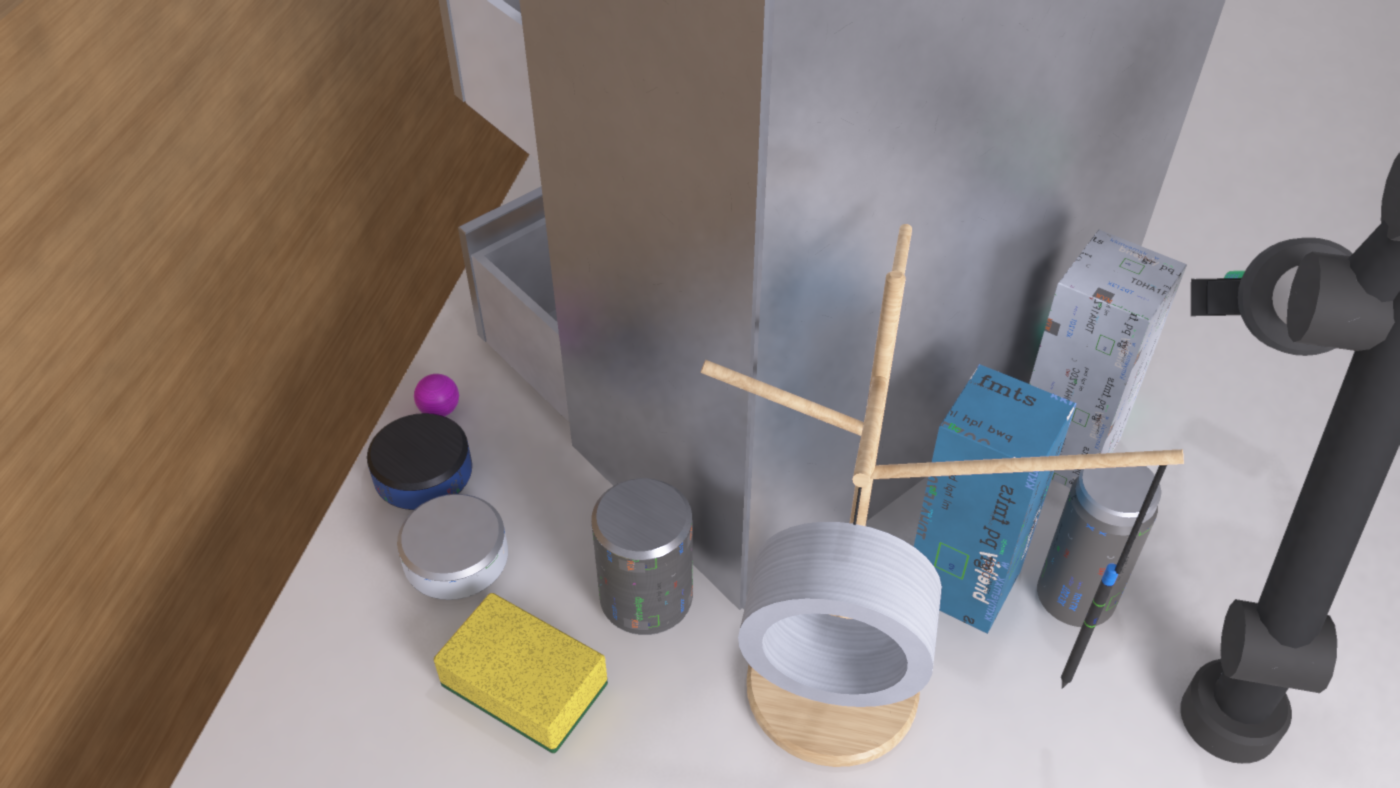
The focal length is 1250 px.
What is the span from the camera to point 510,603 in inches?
37.29

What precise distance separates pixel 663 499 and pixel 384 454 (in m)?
0.271

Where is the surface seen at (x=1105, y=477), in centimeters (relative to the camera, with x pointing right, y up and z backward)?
(28.9, -5.9, -89.1)

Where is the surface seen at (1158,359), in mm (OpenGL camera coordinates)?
(430, 32, -1173)

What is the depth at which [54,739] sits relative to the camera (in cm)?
101.2

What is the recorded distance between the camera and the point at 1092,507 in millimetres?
880

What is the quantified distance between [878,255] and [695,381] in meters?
0.151

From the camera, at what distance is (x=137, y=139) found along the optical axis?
975 millimetres

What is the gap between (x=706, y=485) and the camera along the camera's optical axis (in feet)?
3.022

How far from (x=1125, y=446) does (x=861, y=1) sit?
0.600 metres

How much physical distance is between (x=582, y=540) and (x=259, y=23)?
0.542m

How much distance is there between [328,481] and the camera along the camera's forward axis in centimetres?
141.2

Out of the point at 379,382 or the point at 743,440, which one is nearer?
the point at 743,440

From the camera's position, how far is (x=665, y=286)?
818 mm

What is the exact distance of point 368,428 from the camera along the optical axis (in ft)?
4.889

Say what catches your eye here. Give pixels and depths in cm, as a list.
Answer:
- ball (436, 394): 109.6 cm
- box (1104, 339): 94.7 cm

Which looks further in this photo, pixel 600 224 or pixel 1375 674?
pixel 1375 674

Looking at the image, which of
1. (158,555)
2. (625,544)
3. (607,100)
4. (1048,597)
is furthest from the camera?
(158,555)
